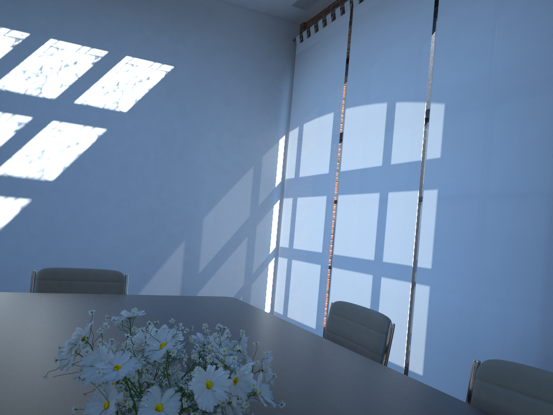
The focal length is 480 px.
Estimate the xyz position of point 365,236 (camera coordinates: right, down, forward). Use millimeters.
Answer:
(840, 98, 4524)

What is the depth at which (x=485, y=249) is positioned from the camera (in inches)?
129

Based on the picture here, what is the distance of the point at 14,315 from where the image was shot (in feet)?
6.57

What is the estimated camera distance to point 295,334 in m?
2.11

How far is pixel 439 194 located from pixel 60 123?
3923 millimetres

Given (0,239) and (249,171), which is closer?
(0,239)

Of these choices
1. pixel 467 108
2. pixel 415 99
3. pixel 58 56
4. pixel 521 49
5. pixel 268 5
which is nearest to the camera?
pixel 521 49

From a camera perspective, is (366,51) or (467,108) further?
(366,51)

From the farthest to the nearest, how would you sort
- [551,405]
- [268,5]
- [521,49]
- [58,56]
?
[268,5], [58,56], [521,49], [551,405]

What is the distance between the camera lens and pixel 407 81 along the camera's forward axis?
4155mm

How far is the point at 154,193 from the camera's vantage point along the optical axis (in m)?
5.56

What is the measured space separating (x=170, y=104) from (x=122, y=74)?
611mm

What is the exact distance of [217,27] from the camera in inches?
229

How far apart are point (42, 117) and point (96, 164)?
707mm

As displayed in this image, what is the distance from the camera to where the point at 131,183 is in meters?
5.44

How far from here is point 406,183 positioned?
4064 millimetres

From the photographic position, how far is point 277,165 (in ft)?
20.4

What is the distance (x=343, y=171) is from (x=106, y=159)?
8.59 ft

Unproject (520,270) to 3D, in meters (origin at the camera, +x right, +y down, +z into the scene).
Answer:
(1.54, 0.28, 3.03)

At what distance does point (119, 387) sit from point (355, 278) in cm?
411

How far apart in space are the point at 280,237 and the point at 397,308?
2495mm

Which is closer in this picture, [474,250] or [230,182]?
[474,250]

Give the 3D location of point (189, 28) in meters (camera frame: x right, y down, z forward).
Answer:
(-1.03, -2.35, 5.68)
